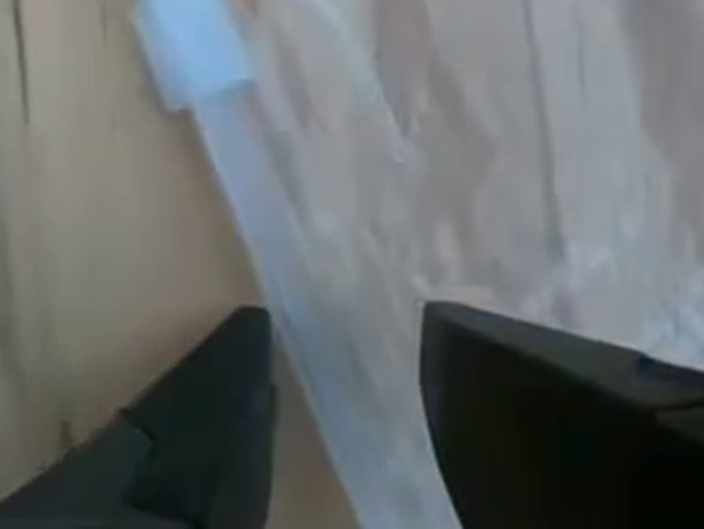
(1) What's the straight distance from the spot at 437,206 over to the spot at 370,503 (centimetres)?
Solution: ~4.1 cm
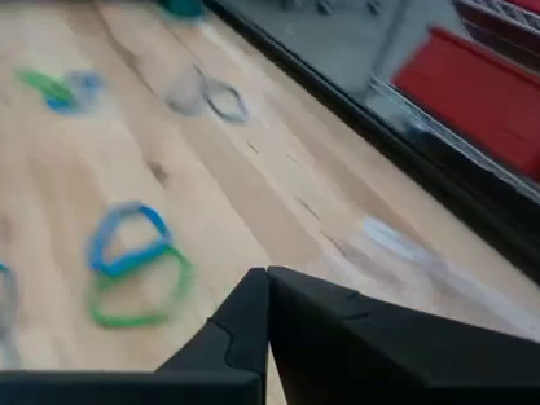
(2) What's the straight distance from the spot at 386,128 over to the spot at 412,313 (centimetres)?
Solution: ~39.3 cm
